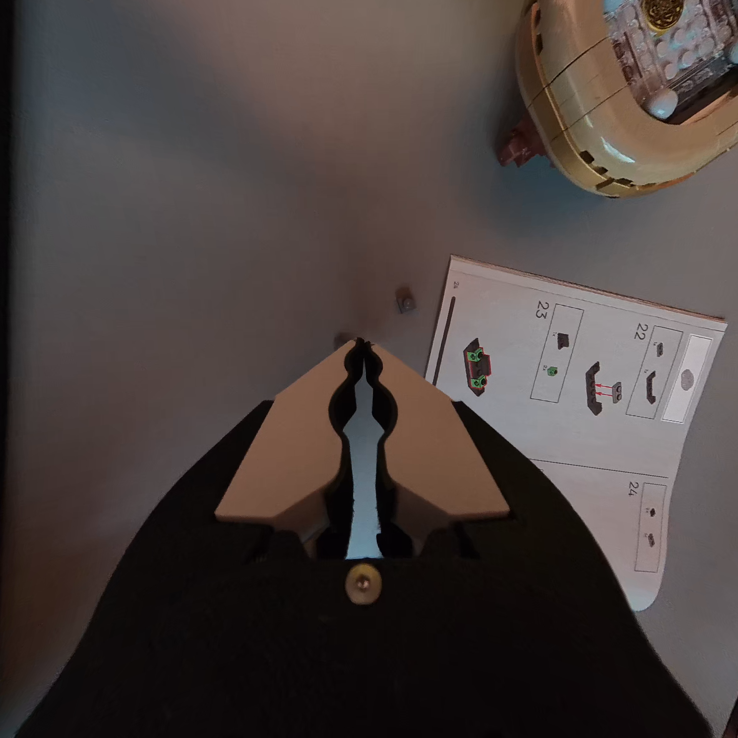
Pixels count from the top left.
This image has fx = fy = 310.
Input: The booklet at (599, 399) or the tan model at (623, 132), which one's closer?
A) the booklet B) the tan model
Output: B)
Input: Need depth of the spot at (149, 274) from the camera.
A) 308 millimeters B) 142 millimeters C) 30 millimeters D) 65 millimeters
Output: B)
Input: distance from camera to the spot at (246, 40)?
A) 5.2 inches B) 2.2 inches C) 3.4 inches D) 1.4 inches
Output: A)
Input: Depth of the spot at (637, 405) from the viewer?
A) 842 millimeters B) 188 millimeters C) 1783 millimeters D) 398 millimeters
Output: B)
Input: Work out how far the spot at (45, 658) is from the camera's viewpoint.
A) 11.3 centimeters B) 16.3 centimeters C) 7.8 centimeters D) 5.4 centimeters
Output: B)
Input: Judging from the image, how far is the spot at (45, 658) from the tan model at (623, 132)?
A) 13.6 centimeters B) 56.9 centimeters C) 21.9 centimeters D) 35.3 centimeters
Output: D)
